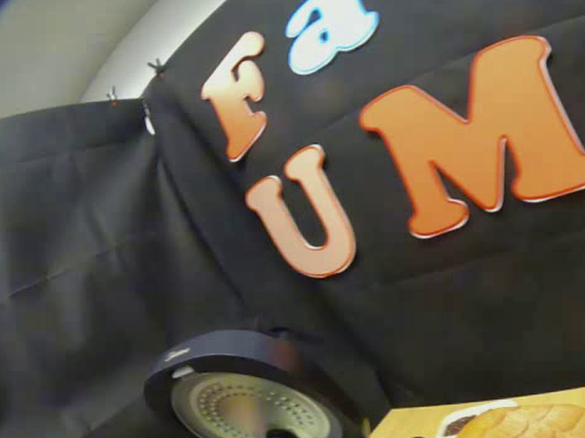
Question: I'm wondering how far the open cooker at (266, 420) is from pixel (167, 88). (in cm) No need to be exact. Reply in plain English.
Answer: The vector from pixel (167, 88) to the open cooker at (266, 420) has a length of 105 cm.

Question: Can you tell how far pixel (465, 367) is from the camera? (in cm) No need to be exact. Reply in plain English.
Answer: The camera sees pixel (465, 367) at a depth of 72 cm.

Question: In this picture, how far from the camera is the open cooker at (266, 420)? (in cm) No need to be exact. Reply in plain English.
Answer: Seen from the camera, the open cooker at (266, 420) lies at a depth of 41 cm.

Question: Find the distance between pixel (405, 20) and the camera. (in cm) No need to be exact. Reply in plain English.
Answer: Pixel (405, 20) appears at a camera distance of 63 cm.

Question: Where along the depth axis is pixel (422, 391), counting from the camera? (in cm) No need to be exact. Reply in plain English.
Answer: From the viewpoint of this photo, pixel (422, 391) is 81 cm away.

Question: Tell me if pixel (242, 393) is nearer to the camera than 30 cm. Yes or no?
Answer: No

